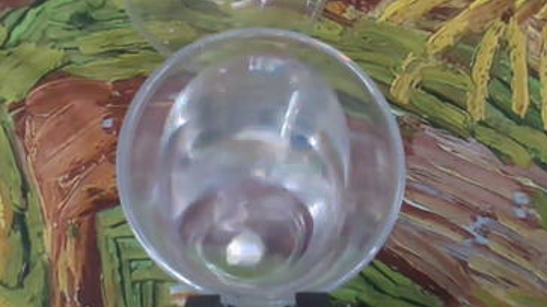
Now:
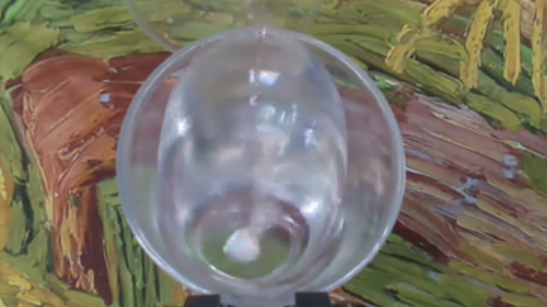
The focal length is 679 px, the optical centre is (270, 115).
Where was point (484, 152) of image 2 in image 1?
[494, 189]
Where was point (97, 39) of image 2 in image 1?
[101, 61]
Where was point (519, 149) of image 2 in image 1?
[530, 187]
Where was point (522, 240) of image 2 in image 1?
[536, 285]
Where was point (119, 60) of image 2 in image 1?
[123, 84]
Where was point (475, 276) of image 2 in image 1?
out of view
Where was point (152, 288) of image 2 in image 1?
out of view
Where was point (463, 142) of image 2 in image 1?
[472, 177]
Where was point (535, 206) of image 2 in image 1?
out of view
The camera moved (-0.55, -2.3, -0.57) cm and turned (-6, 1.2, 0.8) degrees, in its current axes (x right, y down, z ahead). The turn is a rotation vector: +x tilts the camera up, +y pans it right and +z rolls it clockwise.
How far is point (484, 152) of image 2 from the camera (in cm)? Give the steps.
Match in image 1: (494, 189)
Lens distortion: small
With the camera's turn undone = (494, 189) rotated by (6, -1.2, -0.8) degrees = (478, 114)
Parallax in y = 114 - 152 = -38 px
Pixels from centre = 114 - 115 = -1 px
Depth = (focal length * move down - pixels from centre * move ahead) / parallax = (679 * (-2.3) - (-1) * (-0.57)) / (-38) = (-1561.7 - 0.57) / (-38) = -1562.27 / (-38) = 41.1 cm
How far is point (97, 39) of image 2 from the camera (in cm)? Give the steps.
Match in image 1: (101, 61)
Lens distortion: small
With the camera's turn undone = (101, 61) rotated by (6, -1.2, -0.8) degrees = (82, -9)
Parallax in y = -9 - 39 = -48 px
Pixels from centre = -9 - 115 = -124 px
Depth = (focal length * move down - pixels from centre * move ahead) / parallax = (679 * (-2.3) - (-124) * (-0.57)) / (-48) = (-1561.7 - 70.68) / (-48) = -1632.38 / (-48) = 34.0 cm
